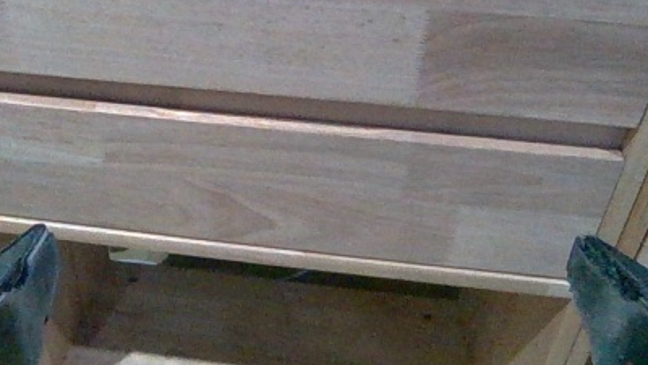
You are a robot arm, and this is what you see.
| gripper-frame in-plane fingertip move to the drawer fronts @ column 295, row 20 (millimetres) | 21 to the right, 98 down |
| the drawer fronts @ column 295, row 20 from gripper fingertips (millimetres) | 365 |
